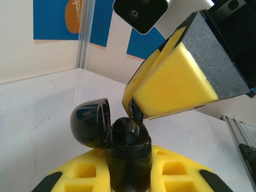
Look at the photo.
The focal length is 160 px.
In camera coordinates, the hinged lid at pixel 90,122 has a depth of 2.6 in.
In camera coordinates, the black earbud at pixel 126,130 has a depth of 2.5 in.
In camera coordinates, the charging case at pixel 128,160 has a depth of 2.4 in.
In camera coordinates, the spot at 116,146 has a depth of 2.5 in.
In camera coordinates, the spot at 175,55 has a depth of 3.0 in.
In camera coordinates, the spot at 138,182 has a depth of 2.5 in.
